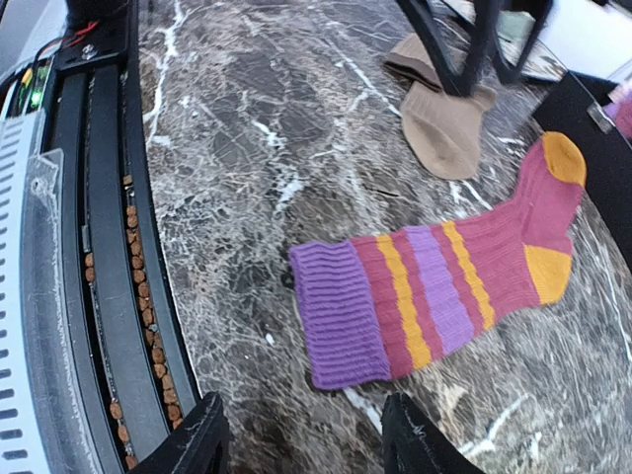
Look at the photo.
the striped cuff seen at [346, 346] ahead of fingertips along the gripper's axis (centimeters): 6
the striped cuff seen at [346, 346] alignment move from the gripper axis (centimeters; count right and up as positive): [2, -3]
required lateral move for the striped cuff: right
